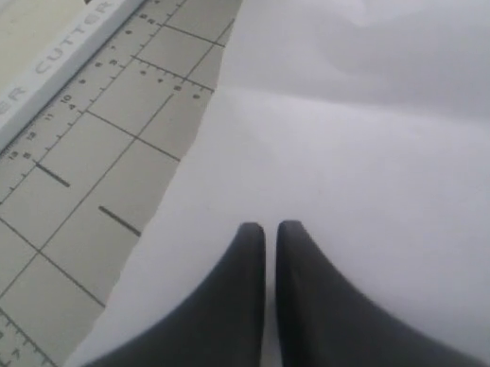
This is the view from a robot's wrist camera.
<question>Gripper needs to face the paper near (360,119). What's the shift across and up/down? A rough figure will do.</question>
<answer>right 0.03 m; up 0.02 m</answer>
<question>Would a 0.06 m advance of the TCP along its approach vector fall short of the paper near (360,119)?</question>
<answer>no</answer>
